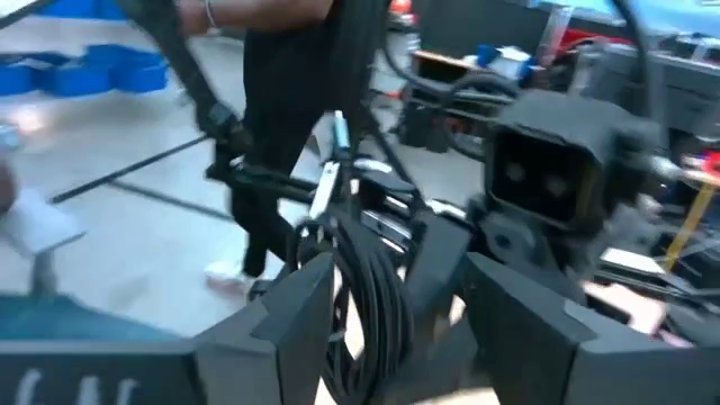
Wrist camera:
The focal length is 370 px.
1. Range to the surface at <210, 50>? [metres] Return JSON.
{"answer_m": 5.15}
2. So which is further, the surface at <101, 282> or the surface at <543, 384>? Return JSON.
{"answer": "surface at <101, 282>"}
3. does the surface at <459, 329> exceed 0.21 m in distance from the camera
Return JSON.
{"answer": false}
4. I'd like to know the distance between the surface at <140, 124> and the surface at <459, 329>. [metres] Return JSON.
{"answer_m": 3.99}
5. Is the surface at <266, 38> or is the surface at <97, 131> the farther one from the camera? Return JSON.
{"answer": "surface at <97, 131>"}
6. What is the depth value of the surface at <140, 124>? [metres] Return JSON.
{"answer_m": 3.41}
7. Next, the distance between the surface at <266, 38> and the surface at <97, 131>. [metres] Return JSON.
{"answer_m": 3.19}
